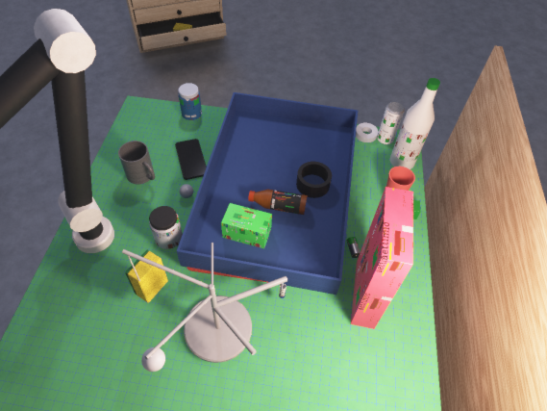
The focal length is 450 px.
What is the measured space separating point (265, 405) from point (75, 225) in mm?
593

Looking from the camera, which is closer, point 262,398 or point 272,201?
point 262,398

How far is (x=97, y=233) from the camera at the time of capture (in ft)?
3.693

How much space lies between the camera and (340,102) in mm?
2475

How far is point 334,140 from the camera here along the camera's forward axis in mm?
1416

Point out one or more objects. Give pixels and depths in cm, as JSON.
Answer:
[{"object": "mug", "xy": [137, 167], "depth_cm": 123.2}, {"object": "ball", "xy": [153, 360], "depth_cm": 75.0}, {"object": "jar", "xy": [189, 101], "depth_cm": 137.9}, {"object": "bottle", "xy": [415, 128], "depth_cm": 122.0}]

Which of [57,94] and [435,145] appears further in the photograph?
[435,145]

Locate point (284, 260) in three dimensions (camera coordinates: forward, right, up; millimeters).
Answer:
(1154, 27, -142)

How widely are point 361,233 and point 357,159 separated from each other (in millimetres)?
271

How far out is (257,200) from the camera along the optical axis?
1.223 metres

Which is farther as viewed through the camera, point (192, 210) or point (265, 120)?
point (265, 120)

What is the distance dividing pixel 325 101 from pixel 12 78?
6.274 feet

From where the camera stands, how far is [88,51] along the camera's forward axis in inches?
30.12

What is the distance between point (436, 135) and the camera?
92.49 inches

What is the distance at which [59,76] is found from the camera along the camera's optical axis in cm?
78.6

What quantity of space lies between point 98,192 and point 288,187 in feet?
1.790

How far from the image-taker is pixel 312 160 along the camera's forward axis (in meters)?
1.362

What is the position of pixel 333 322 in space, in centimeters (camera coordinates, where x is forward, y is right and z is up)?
(106.3, 14.1, -27.8)
